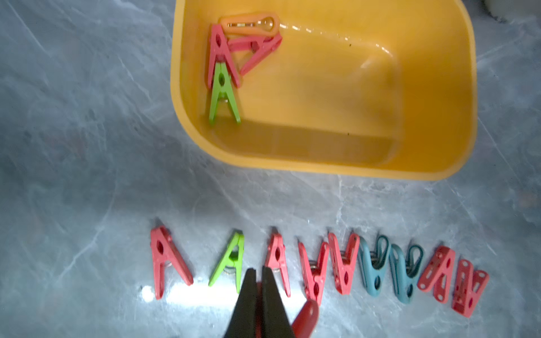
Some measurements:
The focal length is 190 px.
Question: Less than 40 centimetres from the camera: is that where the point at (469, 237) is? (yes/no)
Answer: Yes.

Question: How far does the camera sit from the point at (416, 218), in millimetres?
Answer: The camera is 223 millimetres from the point at (416, 218).

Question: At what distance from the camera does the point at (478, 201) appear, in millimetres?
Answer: Roughly 241 millimetres from the viewpoint.

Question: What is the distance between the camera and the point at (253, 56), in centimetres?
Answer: About 18.7 centimetres from the camera.

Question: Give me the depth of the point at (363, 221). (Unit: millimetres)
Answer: Close to 210 millimetres.

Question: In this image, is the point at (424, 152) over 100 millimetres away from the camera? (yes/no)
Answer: Yes.

